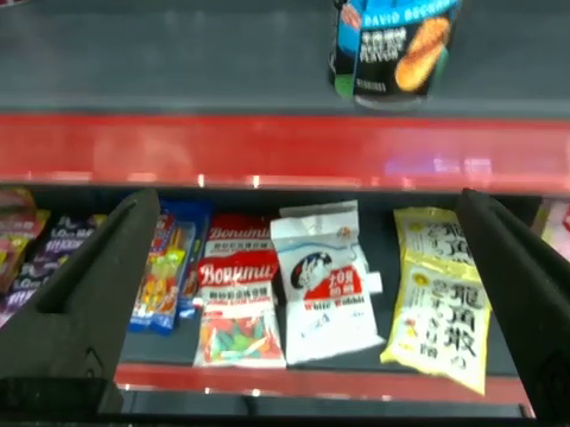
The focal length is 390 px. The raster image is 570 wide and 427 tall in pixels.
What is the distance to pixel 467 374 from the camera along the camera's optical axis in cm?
52.1

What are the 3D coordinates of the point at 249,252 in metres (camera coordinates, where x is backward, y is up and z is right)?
(-0.624, -0.062, -0.056)

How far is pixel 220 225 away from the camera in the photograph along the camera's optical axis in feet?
2.276

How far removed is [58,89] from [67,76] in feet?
0.050

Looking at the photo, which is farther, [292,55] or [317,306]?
[317,306]

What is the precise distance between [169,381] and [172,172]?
14.87 inches

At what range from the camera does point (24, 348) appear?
6.8cm

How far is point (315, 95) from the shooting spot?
11.32 inches

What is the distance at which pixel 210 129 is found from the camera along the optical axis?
0.954 feet

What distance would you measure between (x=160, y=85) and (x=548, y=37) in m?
0.324

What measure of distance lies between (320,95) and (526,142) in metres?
0.157

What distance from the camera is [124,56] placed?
31.6cm

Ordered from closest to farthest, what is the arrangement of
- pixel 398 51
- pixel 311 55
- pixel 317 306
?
pixel 398 51, pixel 311 55, pixel 317 306

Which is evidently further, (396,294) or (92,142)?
(396,294)

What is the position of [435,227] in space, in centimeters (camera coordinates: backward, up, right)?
(-68.2, -2.4, 26.0)

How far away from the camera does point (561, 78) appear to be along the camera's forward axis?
30.0 cm

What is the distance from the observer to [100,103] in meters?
0.288

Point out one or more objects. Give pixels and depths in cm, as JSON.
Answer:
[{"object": "dark can", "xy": [391, 48], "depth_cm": 25.3}]
